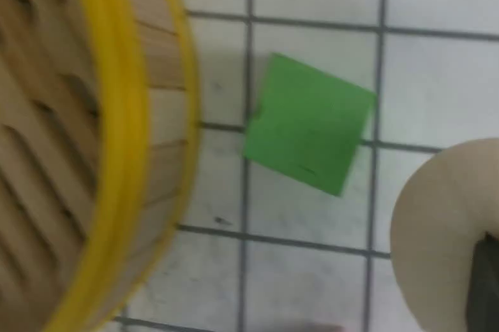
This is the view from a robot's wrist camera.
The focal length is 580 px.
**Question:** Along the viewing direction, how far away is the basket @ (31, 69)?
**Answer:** The camera is 200 millimetres from the basket @ (31, 69).

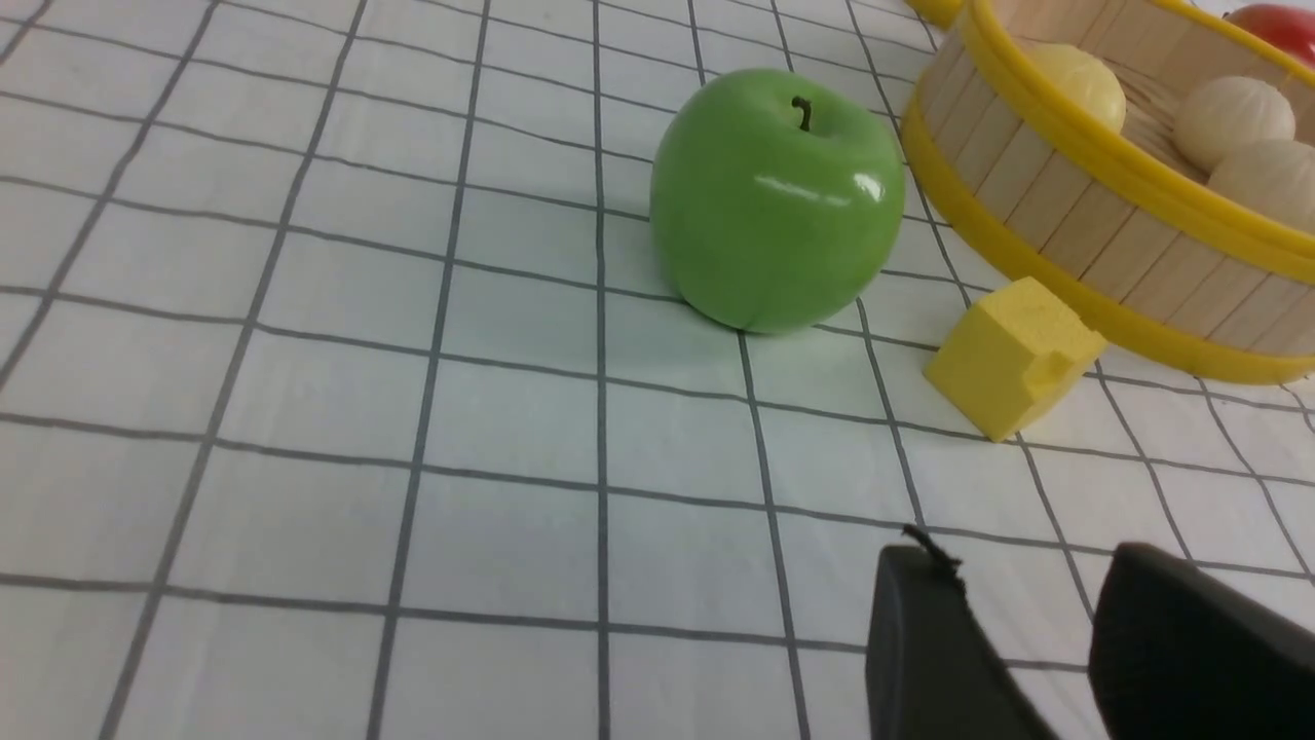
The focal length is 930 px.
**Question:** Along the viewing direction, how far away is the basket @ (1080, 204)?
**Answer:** The camera is 344 millimetres from the basket @ (1080, 204).

